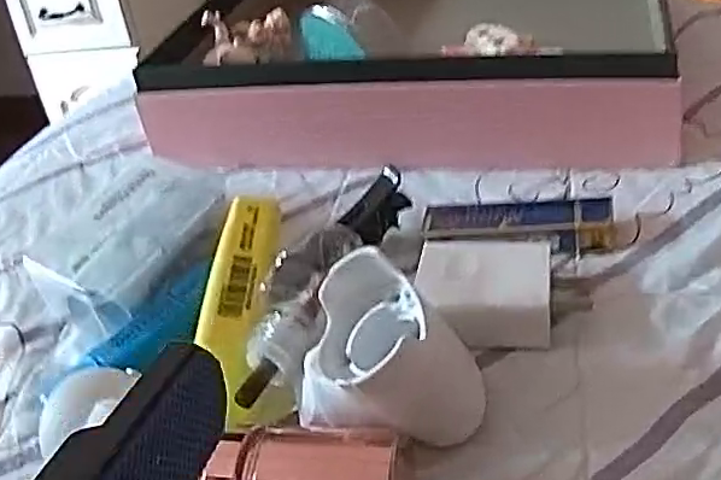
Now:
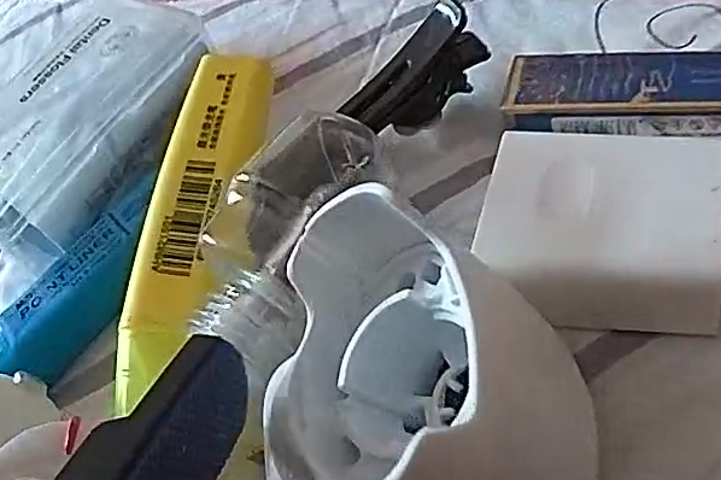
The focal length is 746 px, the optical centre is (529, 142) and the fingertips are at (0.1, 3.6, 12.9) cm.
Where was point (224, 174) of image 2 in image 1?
[257, 263]
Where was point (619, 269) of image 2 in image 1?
[490, 304]
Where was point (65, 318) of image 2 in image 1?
[145, 349]
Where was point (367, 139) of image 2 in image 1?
[352, 240]
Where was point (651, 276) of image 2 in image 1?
[508, 307]
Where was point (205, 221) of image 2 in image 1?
[249, 288]
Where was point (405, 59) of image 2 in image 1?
[364, 203]
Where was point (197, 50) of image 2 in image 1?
[222, 196]
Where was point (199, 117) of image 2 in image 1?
[239, 231]
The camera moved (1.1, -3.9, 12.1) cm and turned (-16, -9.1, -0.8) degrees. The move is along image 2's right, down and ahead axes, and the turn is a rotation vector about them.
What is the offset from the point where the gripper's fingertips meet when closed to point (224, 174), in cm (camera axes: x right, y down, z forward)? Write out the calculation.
Same point in image 1: (257, 263)
Lens distortion: significant, but it mostly cancels in the depth
Without the rotation = (257, 263) rotated by (16, 9.1, 0.8) degrees = (386, 49)
Disparity in x = 386 - 224 = 162 px
Pixels from centre = 386 - 529 = -143 px
Depth = (focal length * move right - pixels from centre * move ahead) / disparity = (746 * 1.1 - (-143) * 12.1) / 162 = (820.6 - (-1730.3)) / 162 = 2550.9 / 162 = 15.7 cm
Right of the camera ~ -6.8 cm
Down from the camera ~ 0.7 cm
Offset = (right, down, depth) - fingertips = (-6.8, 0.7, 15.7) - (0.1, 3.6, 12.9) = (-6.9, -2.9, 2.8) cm
Is that point where the fingertips would close? no
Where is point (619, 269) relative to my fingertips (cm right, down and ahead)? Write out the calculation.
Same point in image 1: (490, 304)
Lens distortion: small
Without the rotation = (490, 304) rotated by (16, 9.1, 0.8) degrees = (608, 93)
Disparity in y = 93 - 269 = -176 px
Pixels from centre = 93 - 142 = -49 px
Depth = (focal length * move down - pixels from centre * move ahead) / disparity = (746 * (-3.9) - (-49) * 12.1) / (-176) = (-2909.4 - (-592.9)) / (-176) = -2316.5 / (-176) = 13.2 cm
Right of the camera = (x - centre x) * depth / focal length = (619 - 529) * 13.2 / 746 = 1.6 cm
Down from the camera = (y - centre y) * depth / focal length = (269 - 142) * 13.2 / 746 = 2.2 cm
Offset = (right, down, depth) - fingertips = (1.6, 2.2, 13.2) - (0.1, 3.6, 12.9) = (1.5, -1.4, 0.3) cm
Is that point where the fingertips would close? maybe
